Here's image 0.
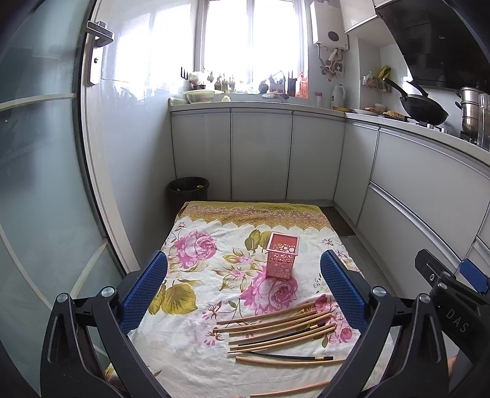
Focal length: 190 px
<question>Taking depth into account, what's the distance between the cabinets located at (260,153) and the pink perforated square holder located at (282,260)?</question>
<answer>922 mm.</answer>
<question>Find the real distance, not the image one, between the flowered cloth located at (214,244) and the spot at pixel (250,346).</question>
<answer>359 mm.</answer>
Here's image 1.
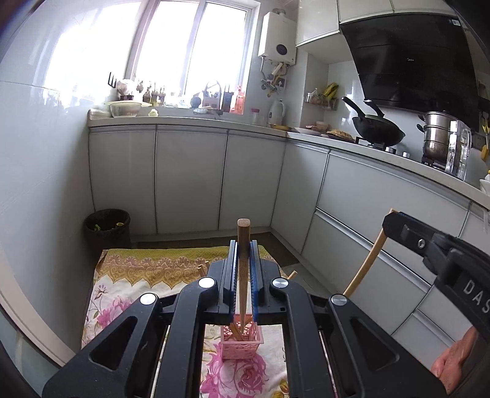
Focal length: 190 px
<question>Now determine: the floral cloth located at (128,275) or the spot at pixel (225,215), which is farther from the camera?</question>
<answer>The spot at pixel (225,215).</answer>
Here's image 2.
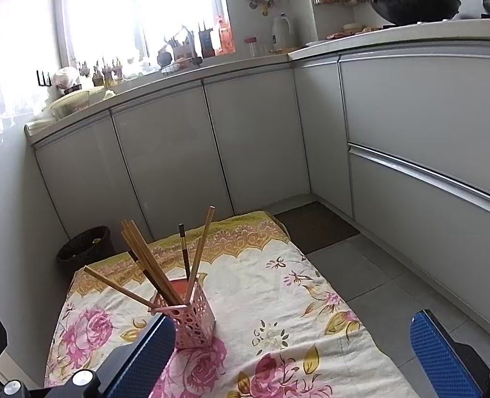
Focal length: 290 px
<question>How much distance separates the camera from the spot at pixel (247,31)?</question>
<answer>1629 mm.</answer>
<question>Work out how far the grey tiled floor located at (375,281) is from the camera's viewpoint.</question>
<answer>900 mm.</answer>
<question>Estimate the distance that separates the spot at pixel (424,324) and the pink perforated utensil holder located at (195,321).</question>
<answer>397 mm.</answer>
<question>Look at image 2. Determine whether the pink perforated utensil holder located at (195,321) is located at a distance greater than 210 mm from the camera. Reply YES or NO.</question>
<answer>YES.</answer>
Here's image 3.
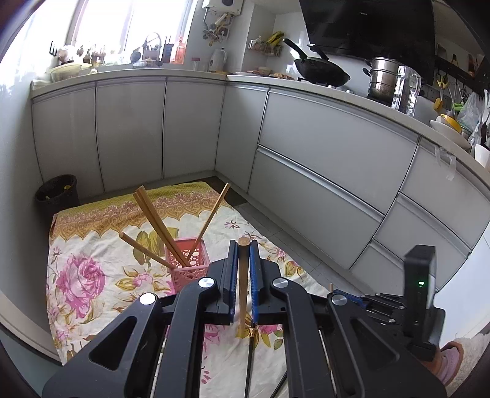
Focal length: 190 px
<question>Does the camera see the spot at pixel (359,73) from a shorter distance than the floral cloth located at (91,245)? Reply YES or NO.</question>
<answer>NO.</answer>
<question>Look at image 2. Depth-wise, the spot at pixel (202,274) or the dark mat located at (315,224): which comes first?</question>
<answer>The spot at pixel (202,274).</answer>
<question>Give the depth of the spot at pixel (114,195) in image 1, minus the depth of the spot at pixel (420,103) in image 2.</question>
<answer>290 mm.</answer>
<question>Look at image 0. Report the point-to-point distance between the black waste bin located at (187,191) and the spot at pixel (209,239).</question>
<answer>484 mm.</answer>
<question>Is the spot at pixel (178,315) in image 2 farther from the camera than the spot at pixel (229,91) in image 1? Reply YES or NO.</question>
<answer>NO.</answer>
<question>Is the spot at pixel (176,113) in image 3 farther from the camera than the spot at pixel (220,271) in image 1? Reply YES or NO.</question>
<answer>YES.</answer>
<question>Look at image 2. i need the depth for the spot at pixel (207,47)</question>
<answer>1610 mm.</answer>
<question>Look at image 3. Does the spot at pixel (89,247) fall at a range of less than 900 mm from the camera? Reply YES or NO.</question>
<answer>YES.</answer>
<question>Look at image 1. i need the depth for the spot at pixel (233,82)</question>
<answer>1512 mm.</answer>
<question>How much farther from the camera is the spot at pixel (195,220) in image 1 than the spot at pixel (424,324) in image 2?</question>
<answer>1081 mm.</answer>
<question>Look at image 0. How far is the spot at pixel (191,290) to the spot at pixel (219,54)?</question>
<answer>1983 mm.</answer>
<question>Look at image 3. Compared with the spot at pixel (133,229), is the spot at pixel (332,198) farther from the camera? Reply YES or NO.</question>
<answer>YES.</answer>
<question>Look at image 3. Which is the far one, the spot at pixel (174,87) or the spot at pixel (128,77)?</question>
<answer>The spot at pixel (174,87).</answer>
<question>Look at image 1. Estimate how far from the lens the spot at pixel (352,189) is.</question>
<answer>761 mm.</answer>
